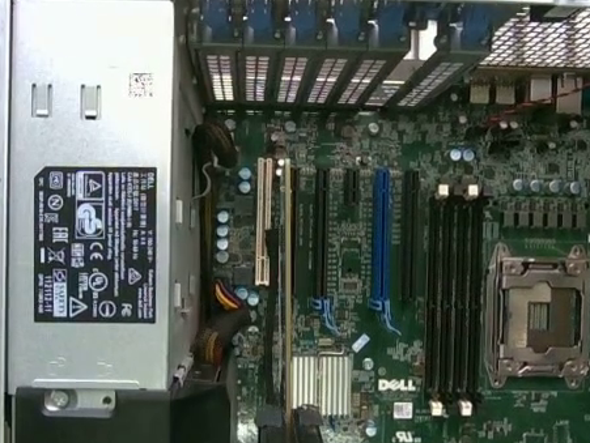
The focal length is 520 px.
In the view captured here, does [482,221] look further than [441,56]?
Yes

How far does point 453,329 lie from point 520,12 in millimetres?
205

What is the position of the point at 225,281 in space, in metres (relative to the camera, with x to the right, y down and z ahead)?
(-0.046, 0.040, 0.337)

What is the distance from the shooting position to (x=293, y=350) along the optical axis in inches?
14.03

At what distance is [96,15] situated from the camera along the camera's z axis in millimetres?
210

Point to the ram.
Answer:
(287, 299)

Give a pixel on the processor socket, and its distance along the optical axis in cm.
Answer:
[538,316], 37.1 cm

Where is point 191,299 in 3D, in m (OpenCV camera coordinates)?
(-0.061, 0.047, 0.300)

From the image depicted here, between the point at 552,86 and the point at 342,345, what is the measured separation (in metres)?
0.222

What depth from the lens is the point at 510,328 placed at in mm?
368

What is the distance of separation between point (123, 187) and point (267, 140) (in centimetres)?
16.7

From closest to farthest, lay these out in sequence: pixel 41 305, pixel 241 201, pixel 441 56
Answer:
pixel 41 305 < pixel 441 56 < pixel 241 201

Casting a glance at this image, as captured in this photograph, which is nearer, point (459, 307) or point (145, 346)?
point (145, 346)

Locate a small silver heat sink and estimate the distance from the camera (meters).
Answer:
[319, 383], 0.350 meters

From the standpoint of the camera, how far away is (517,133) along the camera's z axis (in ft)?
1.239

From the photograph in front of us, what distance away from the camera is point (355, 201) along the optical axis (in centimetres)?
35.7

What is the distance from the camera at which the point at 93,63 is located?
0.688 feet

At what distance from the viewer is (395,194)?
0.368 meters

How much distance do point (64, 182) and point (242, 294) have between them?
0.167 m

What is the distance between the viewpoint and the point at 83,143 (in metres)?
0.208
